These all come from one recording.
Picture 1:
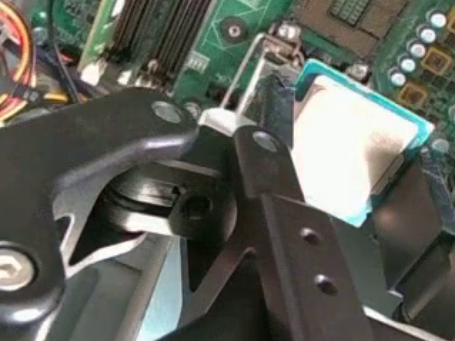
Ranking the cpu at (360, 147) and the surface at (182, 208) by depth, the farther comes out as the cpu at (360, 147).
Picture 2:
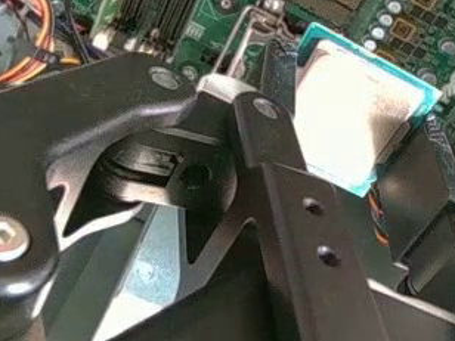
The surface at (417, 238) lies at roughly 12.8 cm from the camera.
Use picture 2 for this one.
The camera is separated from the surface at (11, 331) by 6.8 cm.
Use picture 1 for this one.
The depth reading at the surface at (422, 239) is 12.5 cm.
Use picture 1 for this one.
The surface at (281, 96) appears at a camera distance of 13.8 cm.
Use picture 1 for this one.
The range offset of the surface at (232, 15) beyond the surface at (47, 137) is 15.5 cm.
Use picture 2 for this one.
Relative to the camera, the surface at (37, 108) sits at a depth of 8.8 cm.
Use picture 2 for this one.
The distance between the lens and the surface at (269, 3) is 28.5 cm.
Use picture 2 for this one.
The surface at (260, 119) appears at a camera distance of 10.9 cm.
